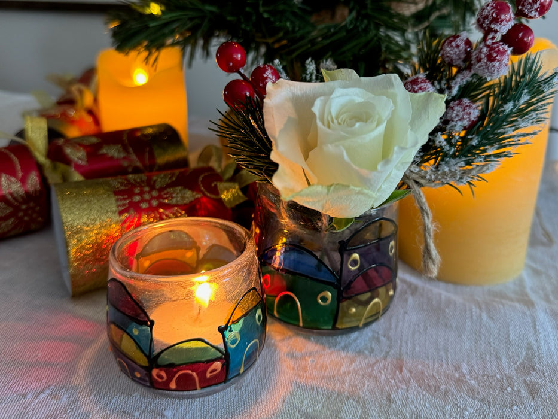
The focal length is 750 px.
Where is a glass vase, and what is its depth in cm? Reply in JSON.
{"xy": [325, 263], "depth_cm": 33.7}
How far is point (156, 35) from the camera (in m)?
0.409
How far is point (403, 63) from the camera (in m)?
0.404
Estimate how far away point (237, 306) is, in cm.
31.3
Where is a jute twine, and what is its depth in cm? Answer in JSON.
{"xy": [427, 231], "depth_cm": 33.3}
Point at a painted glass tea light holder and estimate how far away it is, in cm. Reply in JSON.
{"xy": [186, 304], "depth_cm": 30.5}
